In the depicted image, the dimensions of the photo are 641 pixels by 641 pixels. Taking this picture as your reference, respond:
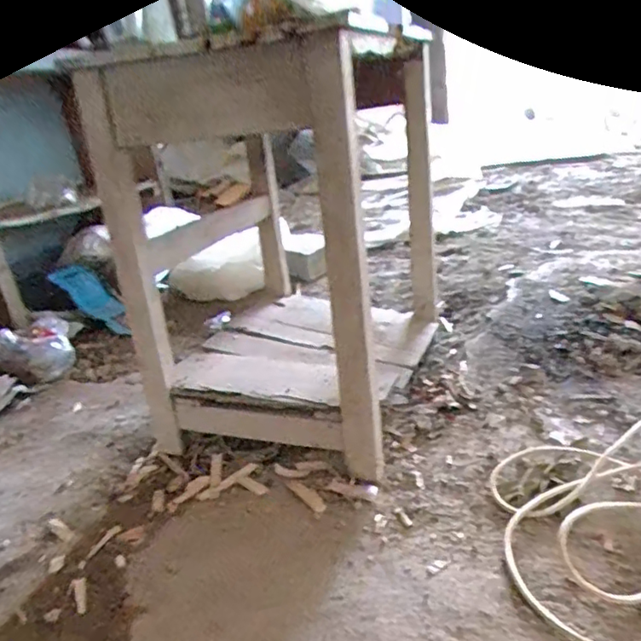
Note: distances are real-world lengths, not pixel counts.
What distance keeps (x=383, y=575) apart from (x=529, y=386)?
0.563 metres

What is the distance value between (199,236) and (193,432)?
0.395m

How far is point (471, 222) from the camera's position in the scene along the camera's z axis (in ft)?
8.270

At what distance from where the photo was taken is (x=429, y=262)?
1.384m

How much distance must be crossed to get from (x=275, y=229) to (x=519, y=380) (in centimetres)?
68.8

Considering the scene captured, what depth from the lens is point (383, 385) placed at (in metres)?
1.022

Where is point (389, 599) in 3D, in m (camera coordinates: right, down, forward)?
(0.091, 0.366, 0.760)

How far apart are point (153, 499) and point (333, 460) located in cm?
32.7

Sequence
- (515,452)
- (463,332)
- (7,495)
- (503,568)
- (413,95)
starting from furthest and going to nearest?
(463,332), (413,95), (7,495), (515,452), (503,568)

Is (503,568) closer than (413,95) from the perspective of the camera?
Yes

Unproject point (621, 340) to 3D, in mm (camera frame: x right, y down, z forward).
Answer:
(663, 44, 1275)

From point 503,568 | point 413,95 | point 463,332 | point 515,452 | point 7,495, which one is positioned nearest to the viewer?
point 503,568

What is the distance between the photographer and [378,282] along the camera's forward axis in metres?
1.953

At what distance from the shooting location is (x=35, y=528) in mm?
1002

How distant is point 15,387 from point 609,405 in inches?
52.84

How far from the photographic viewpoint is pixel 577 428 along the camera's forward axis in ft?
3.454

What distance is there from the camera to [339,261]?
852 mm

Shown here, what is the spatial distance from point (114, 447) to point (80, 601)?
38.9cm

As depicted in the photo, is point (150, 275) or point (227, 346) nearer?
point (150, 275)

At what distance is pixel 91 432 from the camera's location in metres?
1.269

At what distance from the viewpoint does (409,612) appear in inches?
29.09

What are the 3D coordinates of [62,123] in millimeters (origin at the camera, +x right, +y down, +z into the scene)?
(-820, -627, 1841)

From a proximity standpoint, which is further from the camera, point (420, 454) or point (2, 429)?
point (2, 429)
